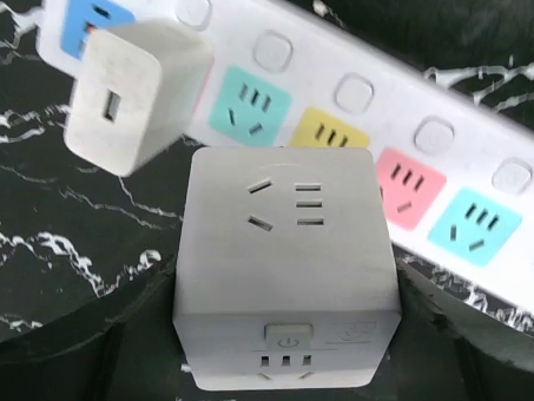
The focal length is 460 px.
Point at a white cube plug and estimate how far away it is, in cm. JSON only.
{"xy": [288, 293], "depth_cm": 11.5}
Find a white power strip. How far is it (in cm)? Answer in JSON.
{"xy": [487, 201], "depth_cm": 22.0}
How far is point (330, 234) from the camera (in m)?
0.127
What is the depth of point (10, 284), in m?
0.356
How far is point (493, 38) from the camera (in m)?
0.217
